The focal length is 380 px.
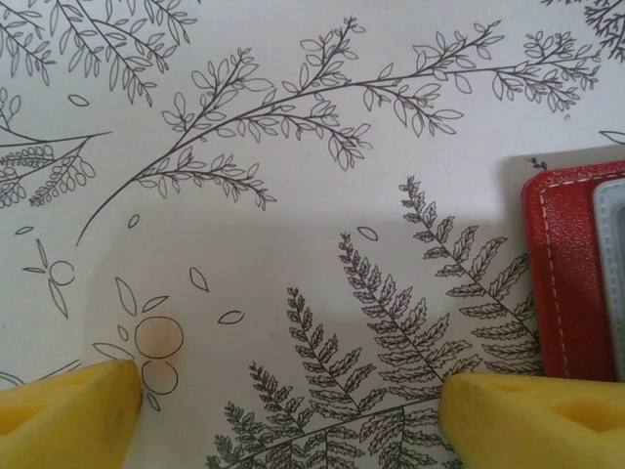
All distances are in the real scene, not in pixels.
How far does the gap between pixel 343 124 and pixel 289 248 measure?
32 millimetres

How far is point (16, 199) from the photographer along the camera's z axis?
3.85 inches

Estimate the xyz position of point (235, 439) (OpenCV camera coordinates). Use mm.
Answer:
(-20, 51, 94)

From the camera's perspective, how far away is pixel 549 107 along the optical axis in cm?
8.6

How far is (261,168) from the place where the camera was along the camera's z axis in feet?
0.301

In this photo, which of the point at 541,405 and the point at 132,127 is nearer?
the point at 541,405

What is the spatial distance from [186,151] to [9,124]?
4.8 centimetres

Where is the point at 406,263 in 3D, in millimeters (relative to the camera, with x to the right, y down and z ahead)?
(21, 7, 89)

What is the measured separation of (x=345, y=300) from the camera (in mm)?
91

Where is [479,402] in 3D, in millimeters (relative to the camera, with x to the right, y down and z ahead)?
(33, 34, 76)

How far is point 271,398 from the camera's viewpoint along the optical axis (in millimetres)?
93

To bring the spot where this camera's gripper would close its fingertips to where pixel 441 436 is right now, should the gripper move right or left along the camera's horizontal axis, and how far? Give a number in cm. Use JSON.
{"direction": "right", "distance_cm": 2.8}

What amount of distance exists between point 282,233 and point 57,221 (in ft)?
0.193

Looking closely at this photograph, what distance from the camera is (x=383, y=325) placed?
0.090m

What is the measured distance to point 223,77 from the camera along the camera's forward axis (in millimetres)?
92

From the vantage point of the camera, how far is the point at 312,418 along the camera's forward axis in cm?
9.2

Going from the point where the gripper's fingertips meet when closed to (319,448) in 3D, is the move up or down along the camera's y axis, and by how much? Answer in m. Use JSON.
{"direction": "down", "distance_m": 0.018}

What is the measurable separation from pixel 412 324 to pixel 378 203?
30mm

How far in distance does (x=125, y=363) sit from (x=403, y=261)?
2.65 inches

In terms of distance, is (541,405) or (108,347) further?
(108,347)

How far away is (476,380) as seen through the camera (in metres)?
0.082

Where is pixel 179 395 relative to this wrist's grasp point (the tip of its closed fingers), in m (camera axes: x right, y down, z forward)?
(-0.036, 0.006, 0.001)

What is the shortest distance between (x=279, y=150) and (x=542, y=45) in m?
0.065

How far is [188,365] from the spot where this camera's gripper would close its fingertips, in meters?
0.034
